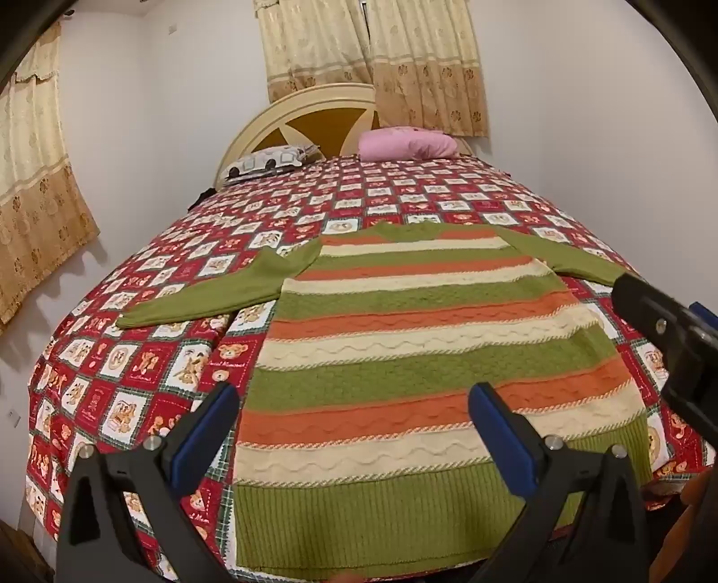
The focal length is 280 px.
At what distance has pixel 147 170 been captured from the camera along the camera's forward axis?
4.979 ft

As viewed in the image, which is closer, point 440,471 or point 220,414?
point 220,414

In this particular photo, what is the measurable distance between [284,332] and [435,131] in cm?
171.4

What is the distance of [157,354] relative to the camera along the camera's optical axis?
1.105ft

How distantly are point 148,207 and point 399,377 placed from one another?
2.267 metres

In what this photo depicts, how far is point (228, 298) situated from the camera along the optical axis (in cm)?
42.3

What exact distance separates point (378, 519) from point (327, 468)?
0.060 meters

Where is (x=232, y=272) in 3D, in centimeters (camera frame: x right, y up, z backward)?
(-22.7, 6.5, -49.5)

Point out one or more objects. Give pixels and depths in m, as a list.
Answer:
- striped sweater (404, 358): 0.268 m
- patterned bedspread (134, 372): 0.311 m

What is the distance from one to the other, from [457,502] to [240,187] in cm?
166.9

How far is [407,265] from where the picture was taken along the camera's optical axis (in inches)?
16.34

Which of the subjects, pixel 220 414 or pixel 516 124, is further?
pixel 516 124

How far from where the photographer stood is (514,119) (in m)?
1.402

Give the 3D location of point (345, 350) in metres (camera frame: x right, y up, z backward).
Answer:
(-0.005, -0.047, -0.287)

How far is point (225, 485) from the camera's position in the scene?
7.58 inches

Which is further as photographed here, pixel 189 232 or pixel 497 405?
pixel 189 232

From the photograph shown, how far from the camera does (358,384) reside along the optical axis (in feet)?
0.835

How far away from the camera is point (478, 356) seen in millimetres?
252
